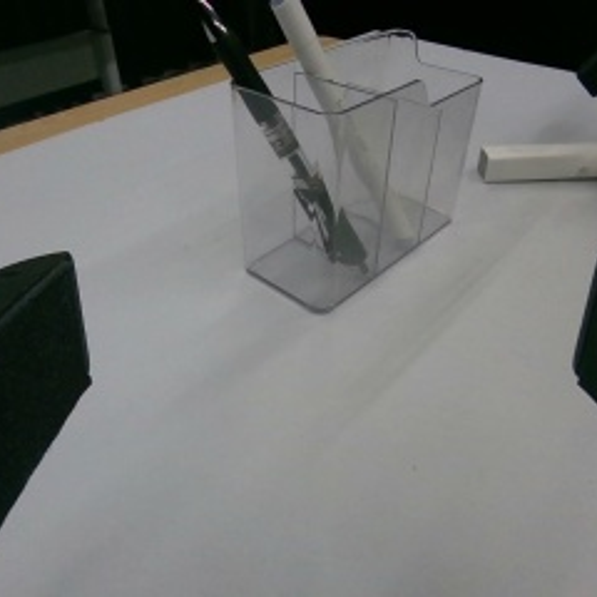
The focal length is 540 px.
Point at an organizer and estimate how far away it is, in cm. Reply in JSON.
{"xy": [384, 148], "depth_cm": 23.9}
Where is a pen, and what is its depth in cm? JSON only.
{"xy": [342, 245], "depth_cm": 25.2}
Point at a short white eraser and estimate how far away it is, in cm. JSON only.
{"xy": [558, 160], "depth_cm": 36.3}
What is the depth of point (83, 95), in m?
1.76
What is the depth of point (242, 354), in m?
0.25
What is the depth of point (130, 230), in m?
0.33
